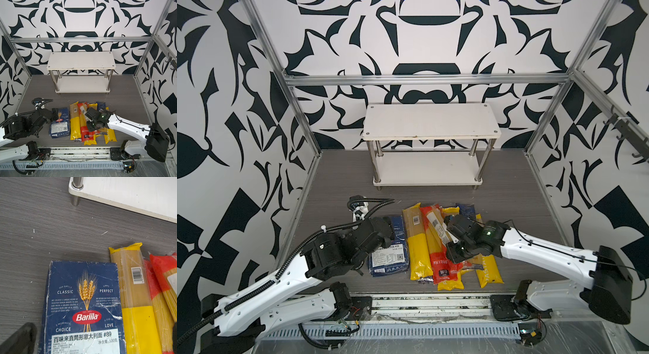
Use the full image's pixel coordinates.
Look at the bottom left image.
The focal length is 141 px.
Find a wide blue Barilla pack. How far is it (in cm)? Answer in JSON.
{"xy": [84, 315], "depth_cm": 24.6}
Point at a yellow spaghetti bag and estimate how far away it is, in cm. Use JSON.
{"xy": [137, 305], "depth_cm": 30.1}
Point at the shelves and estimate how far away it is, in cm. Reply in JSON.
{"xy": [146, 186], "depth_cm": 44.1}
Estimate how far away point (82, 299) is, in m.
0.256
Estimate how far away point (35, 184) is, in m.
0.405
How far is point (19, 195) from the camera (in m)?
0.377
